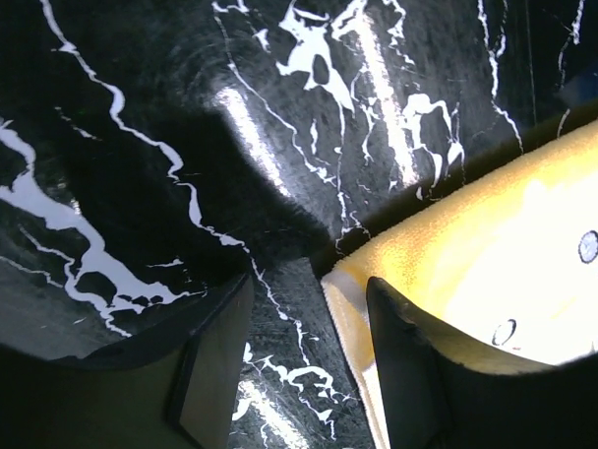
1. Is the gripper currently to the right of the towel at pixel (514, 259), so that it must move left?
no
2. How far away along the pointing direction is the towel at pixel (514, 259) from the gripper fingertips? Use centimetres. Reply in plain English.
The forward distance from the fingertips along the approach axis to the towel at pixel (514, 259) is 4.0 cm.
